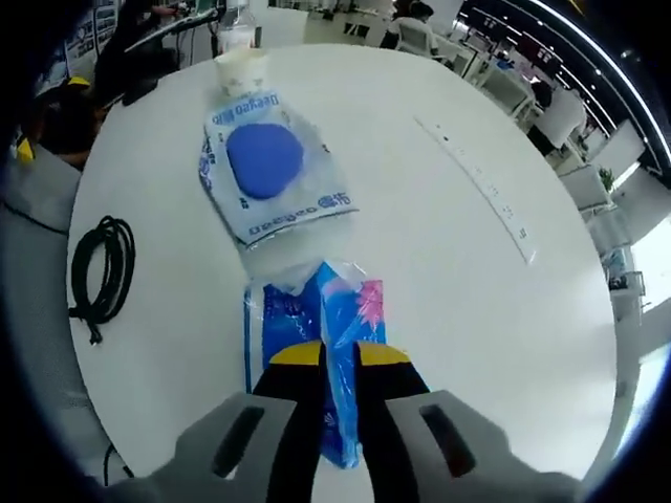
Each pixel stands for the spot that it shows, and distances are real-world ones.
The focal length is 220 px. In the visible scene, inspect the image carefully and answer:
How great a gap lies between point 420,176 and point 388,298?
6.27 inches

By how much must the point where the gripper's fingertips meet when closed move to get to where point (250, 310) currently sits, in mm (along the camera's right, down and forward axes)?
(-80, -7, 27)

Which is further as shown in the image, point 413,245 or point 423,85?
point 423,85

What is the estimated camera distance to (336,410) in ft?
0.32

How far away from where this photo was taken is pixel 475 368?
0.16 metres

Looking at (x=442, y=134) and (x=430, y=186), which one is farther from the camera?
(x=442, y=134)

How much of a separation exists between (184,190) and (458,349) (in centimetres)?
31.5

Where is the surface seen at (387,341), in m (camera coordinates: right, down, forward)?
(0.039, 0.076, 0.164)

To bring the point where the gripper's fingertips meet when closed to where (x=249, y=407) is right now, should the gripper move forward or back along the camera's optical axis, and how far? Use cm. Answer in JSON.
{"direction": "back", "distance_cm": 7.6}

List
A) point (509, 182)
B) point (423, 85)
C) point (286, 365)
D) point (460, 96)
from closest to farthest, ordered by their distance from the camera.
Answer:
1. point (286, 365)
2. point (509, 182)
3. point (423, 85)
4. point (460, 96)

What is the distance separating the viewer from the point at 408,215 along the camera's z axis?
221mm

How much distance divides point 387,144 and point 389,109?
4.15 inches

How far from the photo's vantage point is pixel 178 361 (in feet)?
0.41

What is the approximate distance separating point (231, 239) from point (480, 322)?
0.830ft

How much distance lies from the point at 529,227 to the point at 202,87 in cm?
63.7

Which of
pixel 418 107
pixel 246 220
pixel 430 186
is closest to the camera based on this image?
pixel 246 220

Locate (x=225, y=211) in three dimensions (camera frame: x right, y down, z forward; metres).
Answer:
(-0.100, -0.032, 0.176)

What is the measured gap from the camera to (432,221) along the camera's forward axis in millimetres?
224

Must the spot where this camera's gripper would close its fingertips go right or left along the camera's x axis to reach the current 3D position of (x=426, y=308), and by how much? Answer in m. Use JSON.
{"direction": "right", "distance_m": 0.066}

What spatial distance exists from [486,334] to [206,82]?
59.7 cm

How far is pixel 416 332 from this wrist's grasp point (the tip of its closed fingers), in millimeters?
72

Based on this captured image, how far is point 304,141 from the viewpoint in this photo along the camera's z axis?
0.22 m

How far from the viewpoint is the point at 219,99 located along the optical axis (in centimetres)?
25.9

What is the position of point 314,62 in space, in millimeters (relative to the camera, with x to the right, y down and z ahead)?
(-57, -413, 366)

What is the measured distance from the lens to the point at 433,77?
0.48 meters

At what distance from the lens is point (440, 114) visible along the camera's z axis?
0.35 meters

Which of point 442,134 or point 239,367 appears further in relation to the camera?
point 442,134
